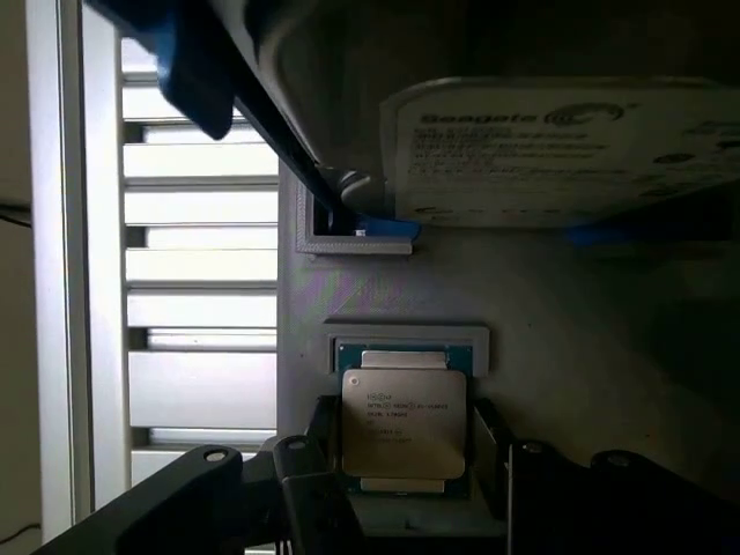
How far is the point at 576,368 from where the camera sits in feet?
0.530

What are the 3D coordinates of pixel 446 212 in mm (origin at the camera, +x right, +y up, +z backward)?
(20, 18, -119)

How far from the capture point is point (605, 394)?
0.530ft

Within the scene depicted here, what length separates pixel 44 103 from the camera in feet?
0.569

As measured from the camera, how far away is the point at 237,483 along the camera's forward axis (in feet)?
0.319

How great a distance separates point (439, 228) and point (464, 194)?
0.215ft

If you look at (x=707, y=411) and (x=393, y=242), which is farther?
(x=707, y=411)

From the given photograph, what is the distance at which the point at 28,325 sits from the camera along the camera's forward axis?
0.627 feet

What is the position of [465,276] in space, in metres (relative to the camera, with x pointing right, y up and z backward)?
(0.034, 0.002, -0.161)

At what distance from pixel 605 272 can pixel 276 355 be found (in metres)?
0.123

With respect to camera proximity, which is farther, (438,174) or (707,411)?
(707,411)

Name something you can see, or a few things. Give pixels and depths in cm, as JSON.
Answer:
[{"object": "cpu", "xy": [404, 420], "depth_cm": 15.1}, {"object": "large silver hard drive", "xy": [555, 145], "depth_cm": 6.0}, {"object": "grey parts holder", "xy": [542, 312], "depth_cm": 16.1}]

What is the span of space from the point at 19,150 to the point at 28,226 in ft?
0.099

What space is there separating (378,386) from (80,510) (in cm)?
13.5

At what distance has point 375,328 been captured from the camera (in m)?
0.156

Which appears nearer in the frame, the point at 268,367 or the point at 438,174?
the point at 438,174

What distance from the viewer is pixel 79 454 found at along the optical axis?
18.0cm

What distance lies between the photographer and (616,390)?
6.35 inches
